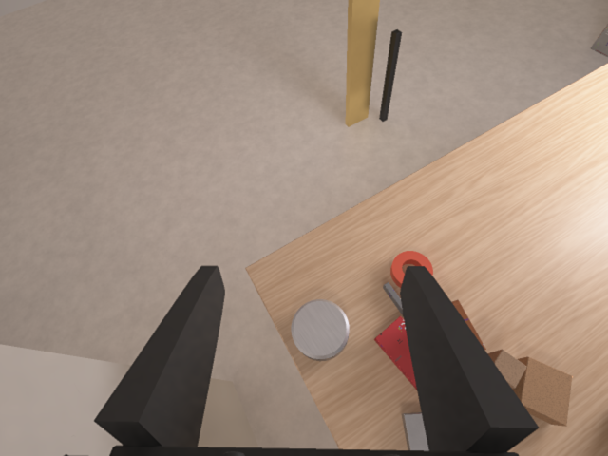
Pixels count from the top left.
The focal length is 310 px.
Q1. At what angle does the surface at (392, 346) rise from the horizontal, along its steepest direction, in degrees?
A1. approx. 0 deg

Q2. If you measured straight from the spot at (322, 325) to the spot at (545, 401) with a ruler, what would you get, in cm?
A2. approx. 28.9 cm

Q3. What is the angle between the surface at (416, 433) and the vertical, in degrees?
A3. approx. 90 deg

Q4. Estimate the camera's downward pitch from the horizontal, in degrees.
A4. approx. 60 deg

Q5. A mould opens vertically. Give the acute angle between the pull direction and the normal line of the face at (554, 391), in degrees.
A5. approx. 0 deg

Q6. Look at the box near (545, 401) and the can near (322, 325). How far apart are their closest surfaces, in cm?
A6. approx. 22.1 cm

